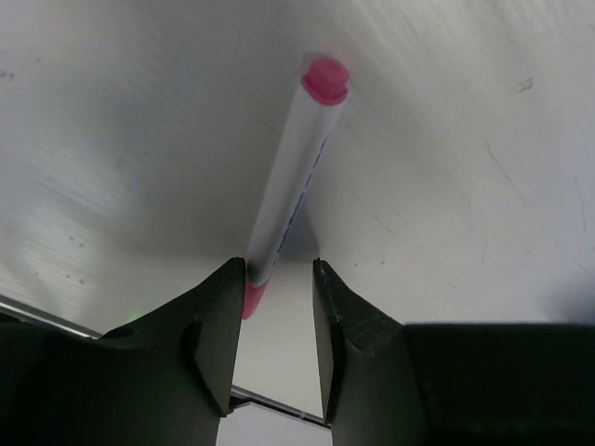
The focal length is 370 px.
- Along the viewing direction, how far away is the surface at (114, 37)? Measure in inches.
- 3.7 inches, roughly.
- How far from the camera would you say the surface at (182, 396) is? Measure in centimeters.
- Close to 7.4 centimeters.
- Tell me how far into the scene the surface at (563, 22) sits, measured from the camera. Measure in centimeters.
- That's 8.6 centimeters.
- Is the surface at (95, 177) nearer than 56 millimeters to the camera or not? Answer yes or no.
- No.
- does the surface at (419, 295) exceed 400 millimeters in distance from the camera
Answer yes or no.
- No.
